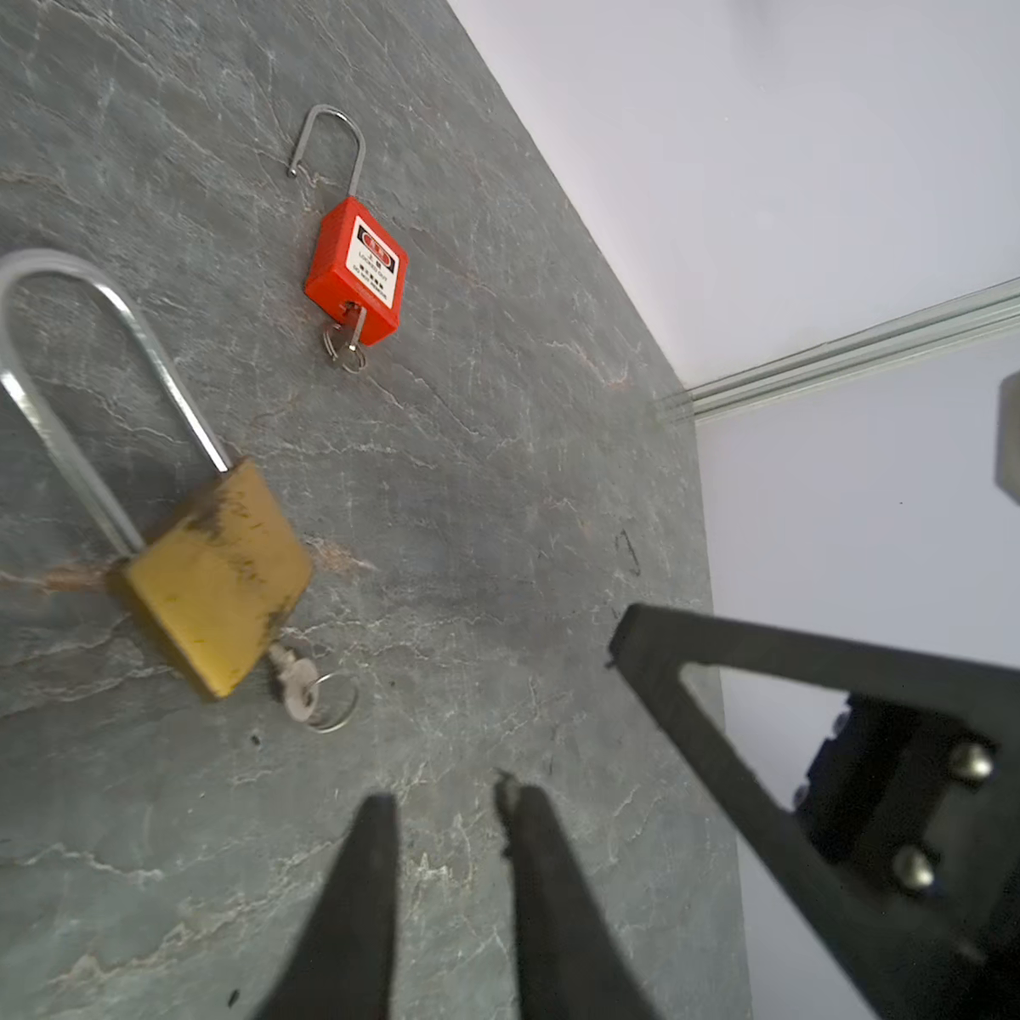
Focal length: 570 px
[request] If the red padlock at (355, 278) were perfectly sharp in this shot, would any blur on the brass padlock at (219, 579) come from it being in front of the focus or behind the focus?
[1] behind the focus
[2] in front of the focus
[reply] 2
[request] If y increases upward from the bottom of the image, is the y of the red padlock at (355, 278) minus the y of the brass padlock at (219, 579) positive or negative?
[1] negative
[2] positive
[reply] 2
